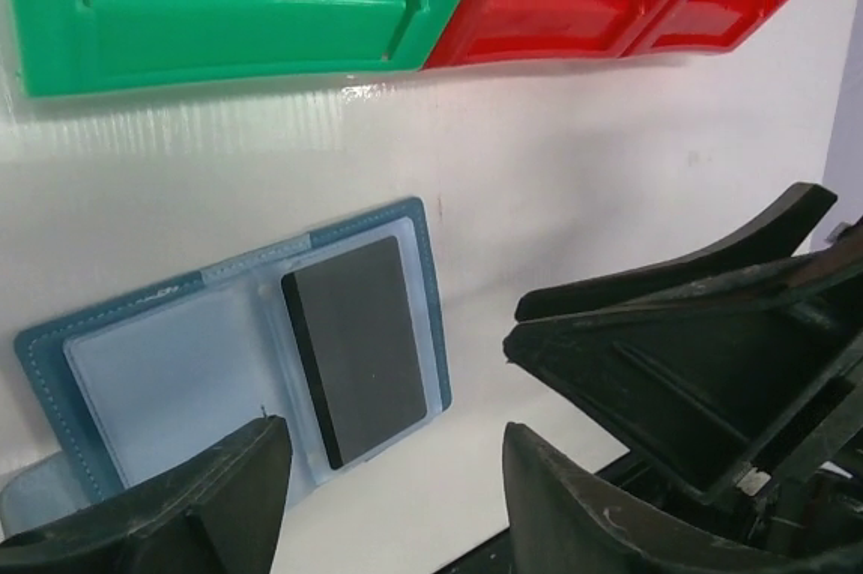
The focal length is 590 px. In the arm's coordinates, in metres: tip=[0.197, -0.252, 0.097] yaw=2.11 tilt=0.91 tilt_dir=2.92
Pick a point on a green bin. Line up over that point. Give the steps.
Green bin: pixel (227, 35)
Spot straight below the gripper: (250, 362)
Error right in the picture ≈ -0.015 m
Error up in the picture ≈ 0.096 m
Picture right, in the arm's axes = (cos(yaw), sin(yaw)) = (cos(2.11), sin(2.11)) = (-0.513, 0.858)
Picture up, in the arm's axes = (-sin(yaw), cos(yaw)) = (-0.858, -0.513)
Move = error right · picture right + error up · picture up = -0.015 · (-0.513, 0.858) + 0.096 · (-0.858, -0.513) = (-0.075, -0.062) m
New position = tip + move = (0.197, -0.252) + (-0.075, -0.062) = (0.122, -0.314) m
Length of the move = √((-0.075)² + (-0.062)²) = 0.097 m
Lined up to begin with (within 0.02 m)? 0.097 ≥ 0.02, so no
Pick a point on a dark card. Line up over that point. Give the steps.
Dark card: pixel (363, 349)
Spot straight below the gripper: (250, 362)
Error right in the picture ≈ 0.048 m
Error up in the picture ≈ -0.003 m
Picture right, in the arm's axes = (cos(yaw), sin(yaw)) = (cos(2.11), sin(2.11)) = (-0.513, 0.858)
Picture up, in the arm's axes = (-sin(yaw), cos(yaw)) = (-0.858, -0.513)
Move = error right · picture right + error up · picture up = 0.048 · (-0.513, 0.858) + (-0.003) · (-0.858, -0.513) = (-0.022, 0.043) m
New position = tip + move = (0.197, -0.252) + (-0.022, 0.043) = (0.175, -0.209) m
Length of the move = √((-0.022)² + 0.043²) = 0.048 m
Lined up to begin with (within 0.02 m)? 0.048 ≥ 0.02, so no
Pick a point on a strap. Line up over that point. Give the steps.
Strap: pixel (35, 492)
Spot straight below the gripper: (250, 362)
Error right in the picture ≈ -0.070 m
Error up in the picture ≈ -0.030 m
Picture right, in the arm's axes = (cos(yaw), sin(yaw)) = (cos(2.11), sin(2.11)) = (-0.513, 0.858)
Picture up, in the arm's axes = (-sin(yaw), cos(yaw)) = (-0.858, -0.513)
Move = error right · picture right + error up · picture up = -0.070 · (-0.513, 0.858) + (-0.030) · (-0.858, -0.513) = (0.062, -0.045) m
New position = tip + move = (0.197, -0.252) + (0.062, -0.045) = (0.259, -0.297) m
Length of the move = √(0.062² + (-0.045)²) = 0.077 m
Lined up to begin with (within 0.02 m)? 0.077 ≥ 0.02, so no
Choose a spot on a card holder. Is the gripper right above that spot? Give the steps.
Card holder: pixel (152, 376)
Spot straight below the gripper: (250, 362)
Error right in the picture ≈ -0.033 m
Error up in the picture ≈ 0.001 m
Picture right, in the arm's axes = (cos(yaw), sin(yaw)) = (cos(2.11), sin(2.11)) = (-0.513, 0.858)
Picture up, in the arm's axes = (-sin(yaw), cos(yaw)) = (-0.858, -0.513)
Move = error right · picture right + error up · picture up = -0.033 · (-0.513, 0.858) + 0.001 · (-0.858, -0.513) = (0.016, -0.029) m
New position = tip + move = (0.197, -0.252) + (0.016, -0.029) = (0.213, -0.281) m
Length of the move = √(0.016² + (-0.029)²) = 0.033 m
Lined up (within 0.02 m)? 0.033 ≥ 0.02, so no
